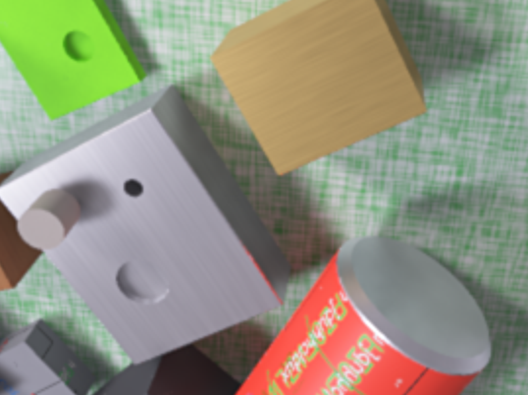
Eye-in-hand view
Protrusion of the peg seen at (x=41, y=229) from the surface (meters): 0.017 meters
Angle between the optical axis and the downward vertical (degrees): 30 deg
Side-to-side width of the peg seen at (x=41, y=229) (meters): 0.018 meters
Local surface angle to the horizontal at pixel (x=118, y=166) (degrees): 0 deg
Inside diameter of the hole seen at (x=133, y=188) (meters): 0.008 meters
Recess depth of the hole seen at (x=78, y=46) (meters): 0.003 meters
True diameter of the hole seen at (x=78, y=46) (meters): 0.013 meters
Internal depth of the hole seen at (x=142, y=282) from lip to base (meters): 0.004 meters
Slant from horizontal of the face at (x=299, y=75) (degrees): 0 deg
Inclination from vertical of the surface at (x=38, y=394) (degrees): 90 deg
